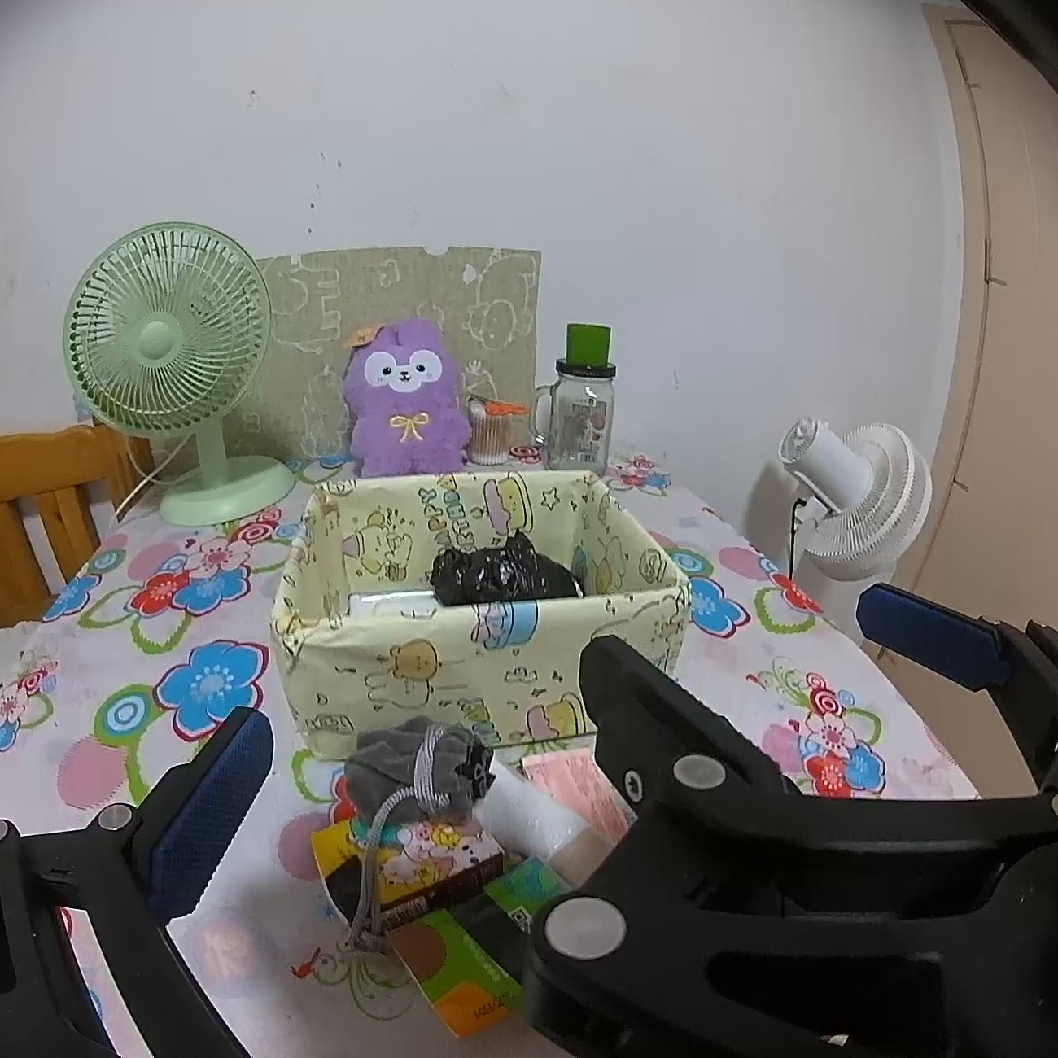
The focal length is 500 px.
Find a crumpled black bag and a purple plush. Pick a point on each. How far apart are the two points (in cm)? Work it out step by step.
Crumpled black bag: at (501, 573), depth ~ 31.9 cm
Purple plush: at (403, 400), depth ~ 53.6 cm
Gap across the image ~ 21.5 cm
Depth gap = 53.6 - 31.9 = 21.7 cm
Distance = sqrt(gap across the image**2 + depth gap**2) = sqrt(21.5**2 + 21.7**2) = 30.5 cm
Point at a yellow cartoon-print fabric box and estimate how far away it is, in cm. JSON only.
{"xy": [474, 644], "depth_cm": 21.1}
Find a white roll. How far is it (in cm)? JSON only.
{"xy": [528, 805], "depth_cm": 20.7}
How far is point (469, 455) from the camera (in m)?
0.64
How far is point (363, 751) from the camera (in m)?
0.20
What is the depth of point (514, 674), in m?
0.23
